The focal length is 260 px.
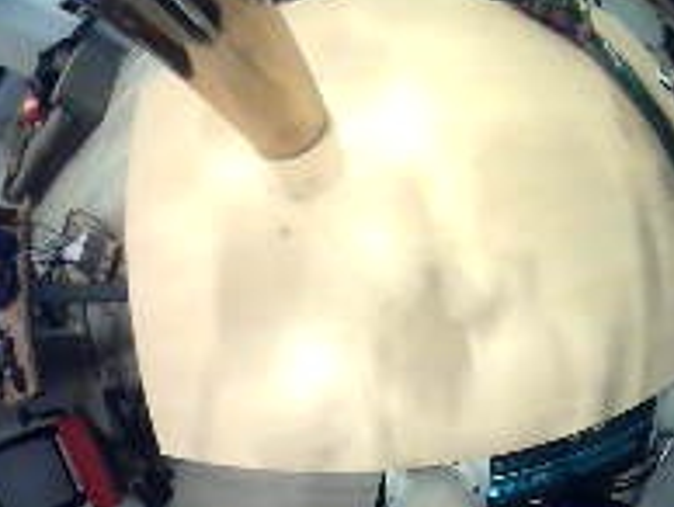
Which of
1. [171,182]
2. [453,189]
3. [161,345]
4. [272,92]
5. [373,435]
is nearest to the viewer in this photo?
[272,92]

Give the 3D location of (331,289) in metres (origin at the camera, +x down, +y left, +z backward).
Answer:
(0.039, 0.005, -0.279)

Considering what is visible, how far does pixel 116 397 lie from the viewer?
1.062m

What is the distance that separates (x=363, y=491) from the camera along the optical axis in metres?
0.848

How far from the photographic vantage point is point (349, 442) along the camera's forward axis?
24.0 centimetres

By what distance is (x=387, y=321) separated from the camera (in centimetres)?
26.1

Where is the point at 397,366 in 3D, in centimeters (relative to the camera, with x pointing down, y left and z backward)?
(11.4, -6.5, -24.9)

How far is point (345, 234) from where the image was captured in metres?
0.288

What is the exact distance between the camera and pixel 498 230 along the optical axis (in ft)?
0.838

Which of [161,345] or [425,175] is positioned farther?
[161,345]

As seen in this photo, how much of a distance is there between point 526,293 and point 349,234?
0.650 ft

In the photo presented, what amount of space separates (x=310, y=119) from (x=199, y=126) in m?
0.219

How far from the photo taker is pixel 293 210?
306mm

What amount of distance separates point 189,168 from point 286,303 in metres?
0.264

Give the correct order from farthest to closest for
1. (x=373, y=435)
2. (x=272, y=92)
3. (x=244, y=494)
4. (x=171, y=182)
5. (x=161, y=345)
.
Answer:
(x=244, y=494), (x=171, y=182), (x=161, y=345), (x=373, y=435), (x=272, y=92)

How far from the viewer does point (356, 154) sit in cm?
30.4

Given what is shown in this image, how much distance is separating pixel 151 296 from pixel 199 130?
10.82 inches

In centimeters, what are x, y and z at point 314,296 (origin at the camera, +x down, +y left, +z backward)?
(4.7, 2.4, -28.1)

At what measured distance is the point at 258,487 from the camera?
92.2 cm

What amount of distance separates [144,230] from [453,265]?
1.457ft

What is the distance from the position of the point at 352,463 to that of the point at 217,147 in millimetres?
458

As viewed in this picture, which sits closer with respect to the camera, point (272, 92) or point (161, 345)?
point (272, 92)

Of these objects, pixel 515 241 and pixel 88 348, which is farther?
pixel 88 348
